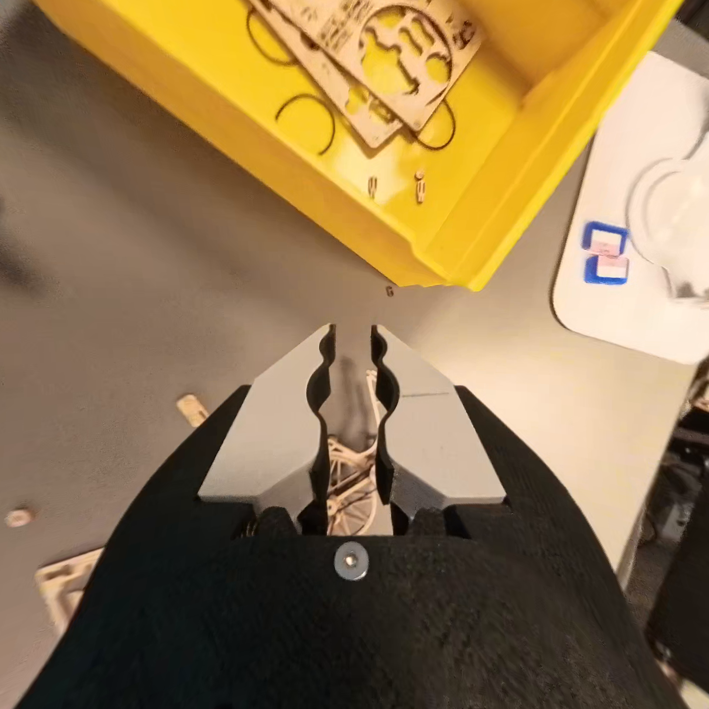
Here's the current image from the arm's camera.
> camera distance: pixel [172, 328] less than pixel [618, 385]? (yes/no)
Yes.
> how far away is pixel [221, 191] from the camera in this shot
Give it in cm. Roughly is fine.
20
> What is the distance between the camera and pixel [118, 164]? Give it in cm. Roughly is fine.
19
